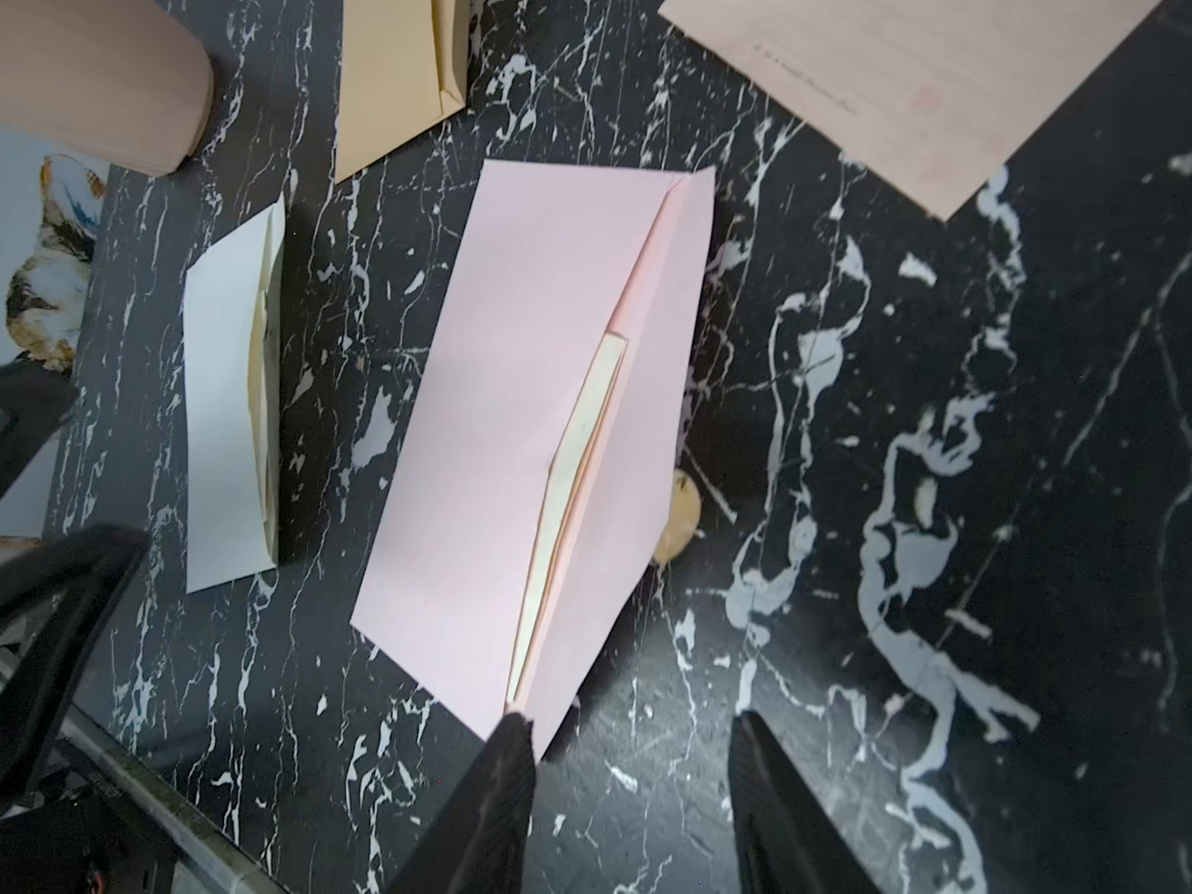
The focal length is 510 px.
Can you estimate how long the envelope at pixel <526, 508> is? Tell me briefly.
The real-world length of the envelope at pixel <526, 508> comes to approximately 221 millimetres.
